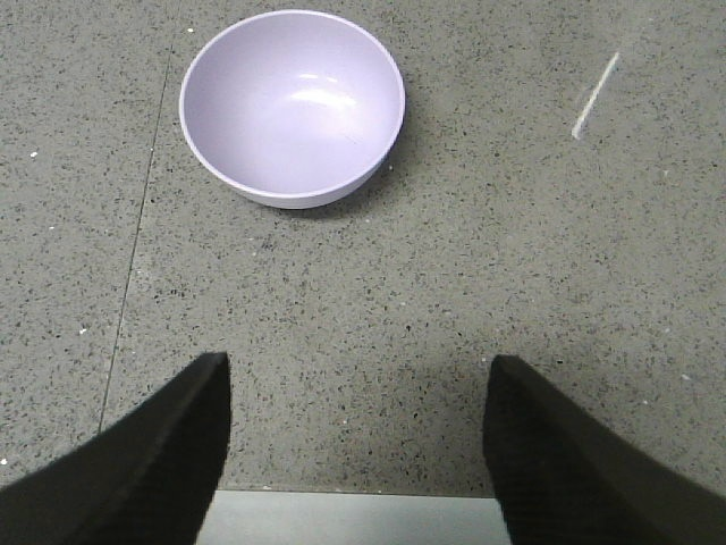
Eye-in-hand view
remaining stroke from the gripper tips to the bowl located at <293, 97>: 0.296 m
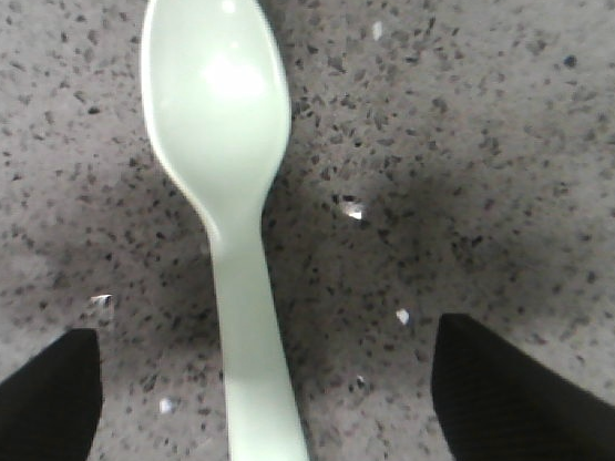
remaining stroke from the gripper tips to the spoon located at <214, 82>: 0.022 m
